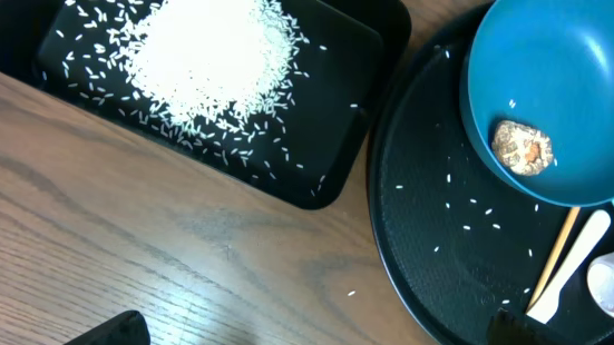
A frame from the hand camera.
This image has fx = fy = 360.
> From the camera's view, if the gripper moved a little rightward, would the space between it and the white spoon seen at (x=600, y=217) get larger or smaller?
Smaller
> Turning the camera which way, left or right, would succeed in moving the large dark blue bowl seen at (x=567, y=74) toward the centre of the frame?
Right
